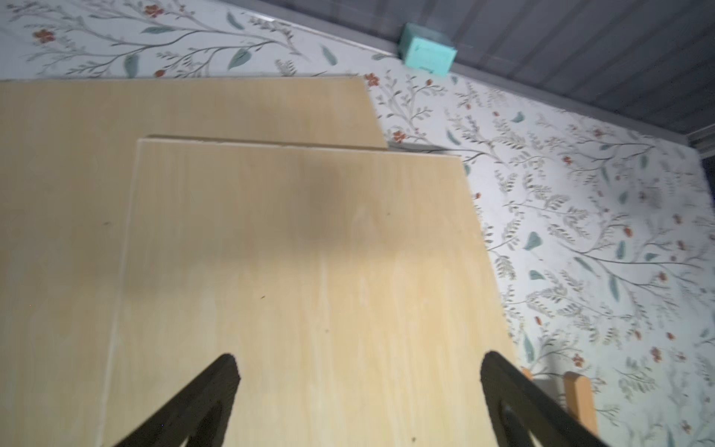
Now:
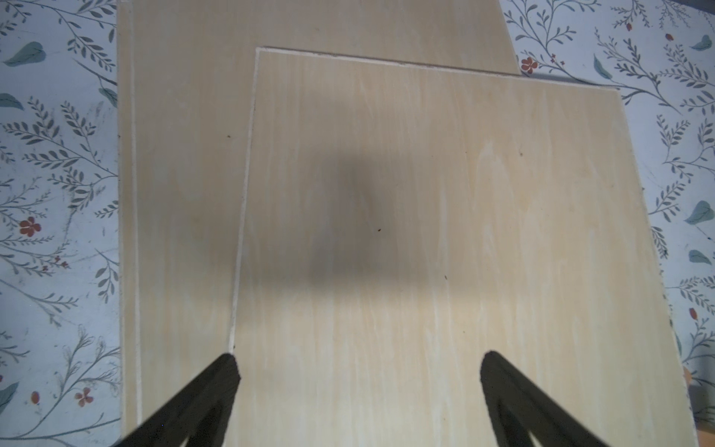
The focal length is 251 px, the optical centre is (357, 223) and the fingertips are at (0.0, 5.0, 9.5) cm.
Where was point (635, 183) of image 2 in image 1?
[477, 228]
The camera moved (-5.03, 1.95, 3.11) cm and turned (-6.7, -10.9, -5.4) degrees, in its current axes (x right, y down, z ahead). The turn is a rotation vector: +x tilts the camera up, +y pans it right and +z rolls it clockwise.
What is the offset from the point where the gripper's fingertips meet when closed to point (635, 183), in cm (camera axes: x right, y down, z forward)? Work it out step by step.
In image 1: (477, 228)
Lens distortion: small
Corrected for the turn = (477, 228) rotated by (6.7, 10.9, 5.4) degrees = (543, 212)
Shift in x = 543 - 635 = -92 px
Pixels from centre = 543 - 357 = 186 px
Depth = (focal length * move right - pixels from centre * move ahead) / shift = (251 * (-5.03) - 186 * 3.11) / (-92) = (-1262.53 - 578.46) / (-92) = -1840.99 / (-92) = 20.0 cm
Right of the camera ~ 22.2 cm
Down from the camera ~ -3.0 cm
From the fingertips = (right, down, depth) - fingertips = (22.2, -3.0, 20.0) - (0.0, 5.0, 9.5) = (22.2, -8.0, 10.5) cm
Between the fingers? no
